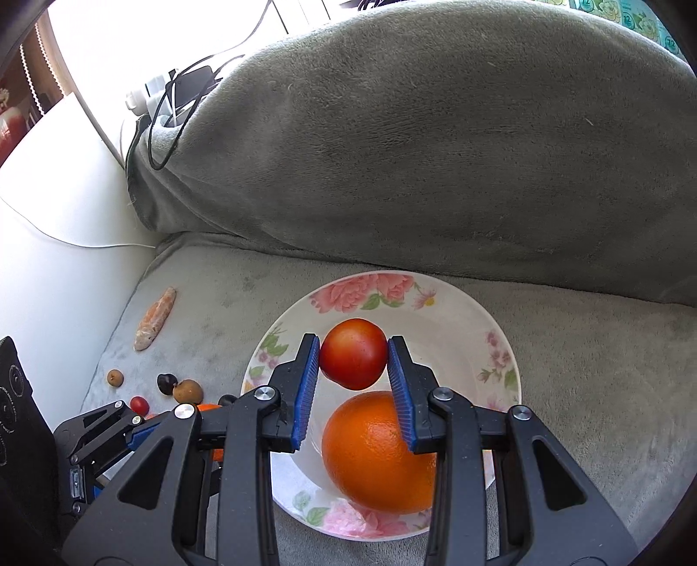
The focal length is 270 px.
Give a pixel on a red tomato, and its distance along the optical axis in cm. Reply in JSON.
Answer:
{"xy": [353, 351], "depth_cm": 11.1}

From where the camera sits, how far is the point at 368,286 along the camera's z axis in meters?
0.196

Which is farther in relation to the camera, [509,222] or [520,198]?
[509,222]

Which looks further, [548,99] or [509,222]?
[509,222]

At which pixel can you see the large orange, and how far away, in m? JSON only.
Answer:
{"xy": [374, 453], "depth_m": 0.095}

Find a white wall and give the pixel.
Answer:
[52,217]

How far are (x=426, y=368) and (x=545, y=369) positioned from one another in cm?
11.8

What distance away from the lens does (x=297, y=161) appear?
0.159 m

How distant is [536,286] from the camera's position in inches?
6.99

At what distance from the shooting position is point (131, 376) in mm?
259

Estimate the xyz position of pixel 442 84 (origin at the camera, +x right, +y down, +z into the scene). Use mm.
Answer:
(43, -88, 96)

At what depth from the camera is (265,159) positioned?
0.542ft

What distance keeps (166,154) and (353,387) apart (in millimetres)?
232

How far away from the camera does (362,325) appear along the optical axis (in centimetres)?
11.9

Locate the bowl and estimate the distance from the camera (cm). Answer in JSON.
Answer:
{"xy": [457, 305], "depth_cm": 16.4}

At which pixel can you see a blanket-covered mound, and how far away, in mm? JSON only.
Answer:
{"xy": [436, 152], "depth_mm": 130}

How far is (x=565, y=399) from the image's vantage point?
0.396 feet

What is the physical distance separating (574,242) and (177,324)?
0.413 metres

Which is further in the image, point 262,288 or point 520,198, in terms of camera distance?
point 262,288

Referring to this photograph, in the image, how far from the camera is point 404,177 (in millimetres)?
152

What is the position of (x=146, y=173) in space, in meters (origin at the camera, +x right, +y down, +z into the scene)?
(-0.306, -0.152, 0.295)

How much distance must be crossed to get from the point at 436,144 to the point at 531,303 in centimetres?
13.8
